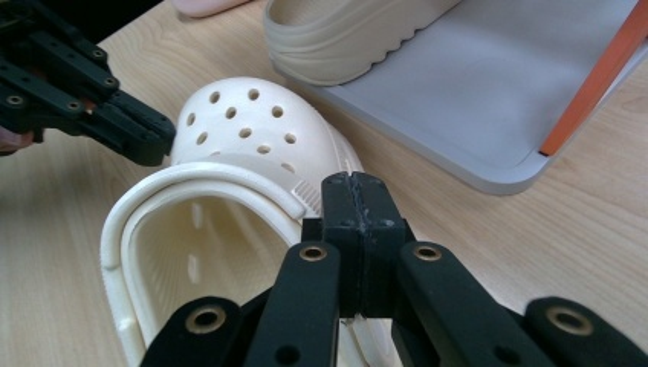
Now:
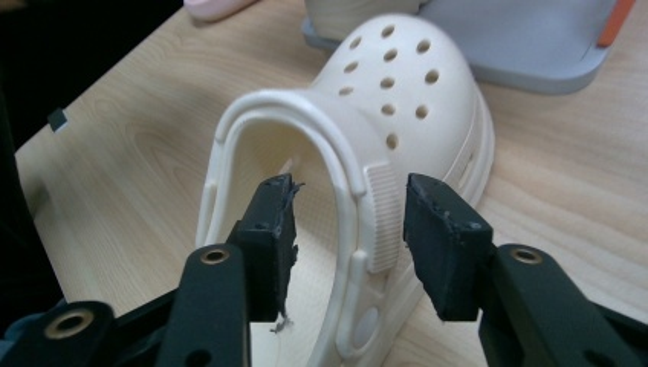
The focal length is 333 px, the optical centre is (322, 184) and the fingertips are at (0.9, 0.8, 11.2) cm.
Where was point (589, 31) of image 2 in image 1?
[538, 130]
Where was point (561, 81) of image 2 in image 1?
[494, 184]
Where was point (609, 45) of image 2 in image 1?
[551, 154]
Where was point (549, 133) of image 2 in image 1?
[467, 239]
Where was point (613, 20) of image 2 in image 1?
[560, 129]
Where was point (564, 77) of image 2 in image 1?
[497, 180]
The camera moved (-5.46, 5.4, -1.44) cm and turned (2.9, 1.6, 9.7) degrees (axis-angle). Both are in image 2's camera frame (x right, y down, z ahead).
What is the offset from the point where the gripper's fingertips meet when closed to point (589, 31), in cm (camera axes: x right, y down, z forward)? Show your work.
In image 1: (538, 130)
Lens distortion: small
Corrected for the turn = (538, 130) rotated by (-2.9, -1.6, -9.7) degrees = (513, 114)
Disparity in y = 114 - 31 = 83 px
Pixels from centre = 114 - 184 = -70 px
Depth = (focal length · move down - pixels from centre · move ahead) / disparity = (333 · 5.4 - (-70) · (-1.44)) / 83 = (1798.2 - 100.8) / 83 = 1697.4 / 83 = 20.5 cm
Right of the camera ≈ 16.6 cm
Down from the camera ≈ -9.5 cm
From the fingertips = (right, down, depth) - fingertips = (16.6, -9.5, 20.5) - (0.9, 0.8, 11.2) = (15.7, -10.3, 9.3) cm
Between the fingers? no
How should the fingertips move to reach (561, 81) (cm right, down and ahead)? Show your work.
In image 1: (494, 184)
Lens distortion: small
Corrected for the turn = (494, 184) rotated by (-2.9, -1.6, -9.7) degrees = (481, 173)
Disparity in y = 173 - 81 = 92 px
Pixels from centre = 173 - 184 = -11 px
Depth = (focal length · move down - pixels from centre · move ahead) / disparity = (333 · 5.4 - (-11) · (-1.44)) / 92 = (1798.2 - 15.84) / 92 = 1782.36 / 92 = 19.4 cm
Right of the camera ≈ 14.1 cm
Down from the camera ≈ -6.0 cm
From the fingertips = (right, down, depth) - fingertips = (14.1, -6.0, 19.4) - (0.9, 0.8, 11.2) = (13.2, -6.8, 8.2) cm
Between the fingers? no
